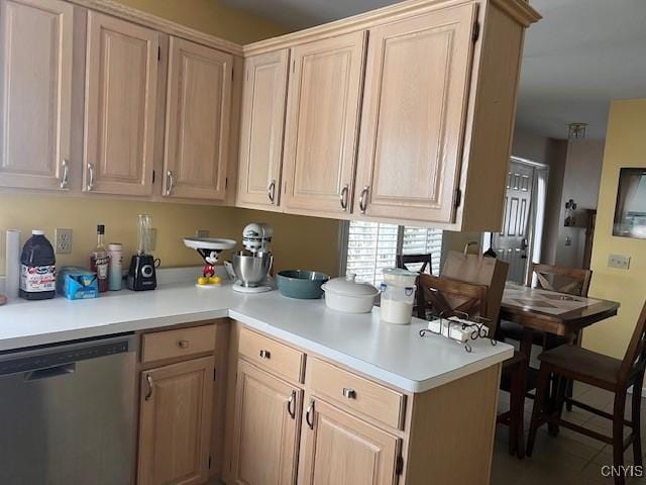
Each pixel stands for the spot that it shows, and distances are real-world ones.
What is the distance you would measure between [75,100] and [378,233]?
2.76 metres

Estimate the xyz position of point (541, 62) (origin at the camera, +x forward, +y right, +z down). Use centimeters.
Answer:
(338, 153, -126)

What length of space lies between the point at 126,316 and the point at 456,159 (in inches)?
54.7

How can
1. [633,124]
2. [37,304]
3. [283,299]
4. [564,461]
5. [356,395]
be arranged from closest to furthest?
[356,395] → [37,304] → [283,299] → [564,461] → [633,124]

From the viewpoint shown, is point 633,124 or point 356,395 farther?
point 633,124

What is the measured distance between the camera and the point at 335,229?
346 centimetres

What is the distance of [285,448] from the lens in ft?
6.15

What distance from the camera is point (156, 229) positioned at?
259cm

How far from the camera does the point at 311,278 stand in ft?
8.56

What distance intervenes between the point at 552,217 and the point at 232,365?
605 centimetres

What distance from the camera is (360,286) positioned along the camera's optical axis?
2258mm

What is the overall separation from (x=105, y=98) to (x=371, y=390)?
163 centimetres

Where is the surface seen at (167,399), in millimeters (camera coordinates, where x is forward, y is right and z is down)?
(1987, -640, 644)

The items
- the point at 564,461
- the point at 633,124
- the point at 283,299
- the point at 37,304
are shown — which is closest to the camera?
the point at 37,304

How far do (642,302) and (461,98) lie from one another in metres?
3.31

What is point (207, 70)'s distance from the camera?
2416 mm

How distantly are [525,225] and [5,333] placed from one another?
625 cm

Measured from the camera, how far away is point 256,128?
2541mm

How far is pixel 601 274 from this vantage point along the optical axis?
427cm

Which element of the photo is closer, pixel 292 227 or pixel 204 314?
pixel 204 314

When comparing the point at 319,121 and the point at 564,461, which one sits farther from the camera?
the point at 564,461

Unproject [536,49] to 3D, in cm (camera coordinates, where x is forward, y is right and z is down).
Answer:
(311, 137, -124)

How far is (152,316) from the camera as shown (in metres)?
1.90
